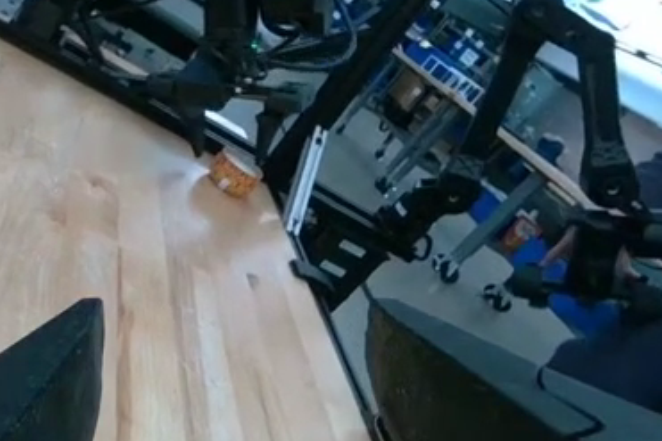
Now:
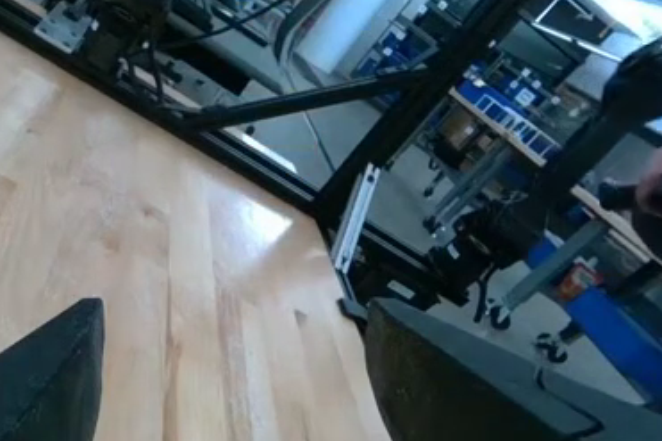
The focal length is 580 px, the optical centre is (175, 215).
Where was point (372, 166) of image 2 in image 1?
[319, 129]
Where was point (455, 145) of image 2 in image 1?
[404, 106]
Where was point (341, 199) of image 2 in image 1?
[291, 162]
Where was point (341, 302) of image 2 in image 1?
[293, 263]
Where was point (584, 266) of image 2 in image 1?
[526, 219]
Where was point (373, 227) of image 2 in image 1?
[324, 189]
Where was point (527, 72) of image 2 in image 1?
[470, 32]
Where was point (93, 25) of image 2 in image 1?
out of view
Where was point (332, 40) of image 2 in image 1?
hidden
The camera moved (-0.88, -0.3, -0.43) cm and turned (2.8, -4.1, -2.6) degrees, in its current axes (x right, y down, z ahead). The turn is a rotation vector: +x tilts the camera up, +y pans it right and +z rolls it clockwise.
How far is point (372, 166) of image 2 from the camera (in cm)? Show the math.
Match in image 1: (319, 129)
Lens distortion: small
Corrected for the turn = (319, 129) rotated by (-2.8, 4.1, 2.6) degrees = (366, 164)
Parallax in x = 366 - 372 = -6 px, too small to triangulate
Estimated depth ≈ 75.1 cm
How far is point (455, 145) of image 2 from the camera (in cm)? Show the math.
Match in image 1: (404, 106)
Lens distortion: small
Corrected for the turn = (404, 106) rotated by (-2.8, 4.1, 2.6) degrees = (456, 144)
Parallax in x = 456 - 455 = 1 px, too small to triangulate
Estimated depth ≈ 435.3 cm
